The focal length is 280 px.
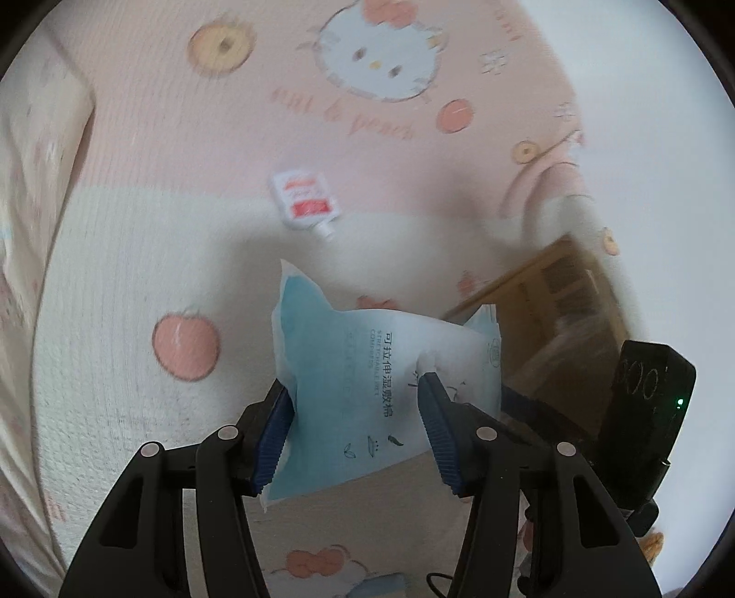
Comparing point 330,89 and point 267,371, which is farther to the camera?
point 330,89

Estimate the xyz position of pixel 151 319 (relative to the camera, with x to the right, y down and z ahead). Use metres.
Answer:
(-0.161, 0.010, 0.171)

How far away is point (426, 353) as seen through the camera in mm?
134

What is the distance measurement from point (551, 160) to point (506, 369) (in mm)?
444

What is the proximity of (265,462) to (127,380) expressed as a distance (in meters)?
0.156

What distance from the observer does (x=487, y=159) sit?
0.432 metres

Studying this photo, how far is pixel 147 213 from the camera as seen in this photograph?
194mm

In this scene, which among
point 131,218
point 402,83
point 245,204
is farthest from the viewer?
point 402,83

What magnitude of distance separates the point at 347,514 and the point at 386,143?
1.406 feet

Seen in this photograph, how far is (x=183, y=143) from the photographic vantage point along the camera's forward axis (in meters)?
0.213

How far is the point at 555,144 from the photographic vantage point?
41.0cm

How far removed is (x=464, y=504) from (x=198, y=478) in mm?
298

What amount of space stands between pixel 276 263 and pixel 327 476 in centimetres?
19.5

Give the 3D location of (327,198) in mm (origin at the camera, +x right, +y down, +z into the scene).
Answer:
(-40, -123, 304)

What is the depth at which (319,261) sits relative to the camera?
0.278m

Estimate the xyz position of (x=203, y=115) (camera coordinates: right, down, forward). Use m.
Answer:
(-0.165, -0.197, 0.208)

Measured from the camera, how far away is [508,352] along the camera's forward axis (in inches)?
10.20

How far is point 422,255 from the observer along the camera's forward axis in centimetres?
37.3

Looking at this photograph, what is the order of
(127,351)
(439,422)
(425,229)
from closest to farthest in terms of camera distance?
(439,422) < (127,351) < (425,229)

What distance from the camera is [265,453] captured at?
0.242ft

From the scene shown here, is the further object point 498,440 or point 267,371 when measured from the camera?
point 267,371

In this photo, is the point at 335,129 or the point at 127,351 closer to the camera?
the point at 127,351

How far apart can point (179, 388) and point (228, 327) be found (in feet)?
0.206
